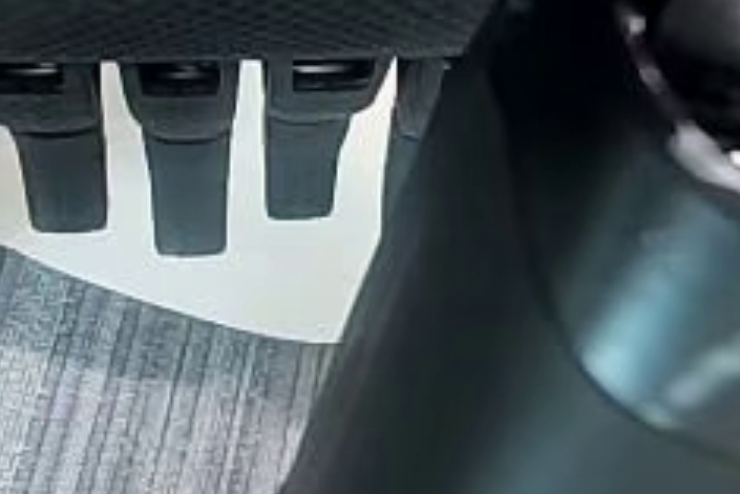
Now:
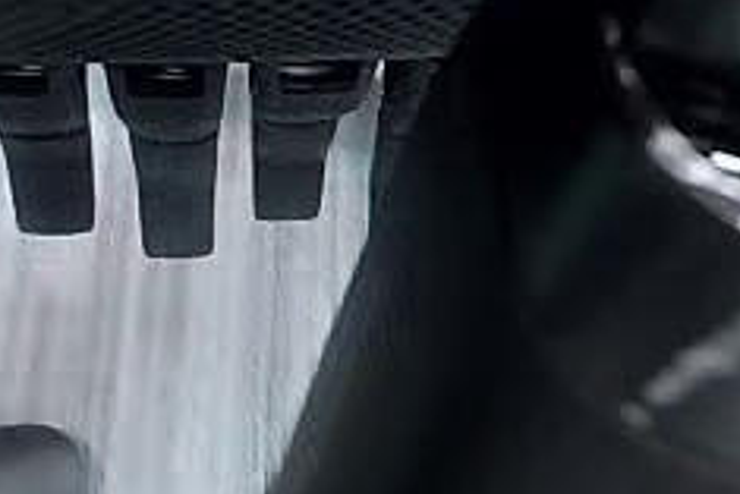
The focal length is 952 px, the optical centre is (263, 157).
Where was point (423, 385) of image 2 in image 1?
on the gripper
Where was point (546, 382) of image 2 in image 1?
on the gripper
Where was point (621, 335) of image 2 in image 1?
on the gripper
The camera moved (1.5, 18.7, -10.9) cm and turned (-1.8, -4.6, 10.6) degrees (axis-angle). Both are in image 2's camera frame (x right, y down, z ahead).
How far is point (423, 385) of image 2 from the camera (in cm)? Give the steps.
In image 1: it moves with the camera, so can't triangulate
Estimated depth ≈ 7.3 cm
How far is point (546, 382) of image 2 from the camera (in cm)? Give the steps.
In image 1: it moves with the camera, so can't triangulate
Estimated depth ≈ 6.5 cm
